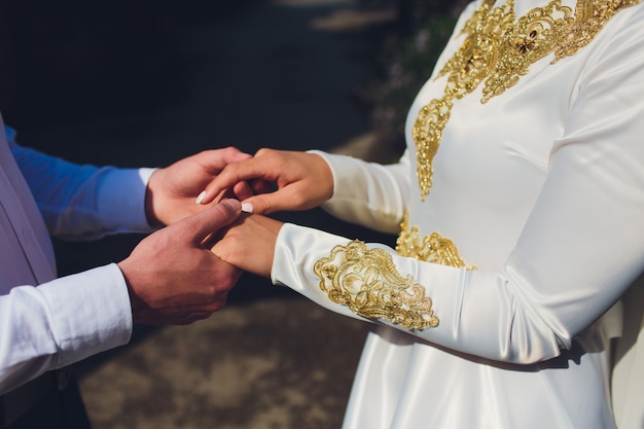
the gold embroidery @ [373, 286] longest visible dimension: 15.0 cm
grip width for the gold embroidery @ [373, 286]: 7.6 cm
depth reading for the gold embroidery @ [373, 286]: 111.3 cm
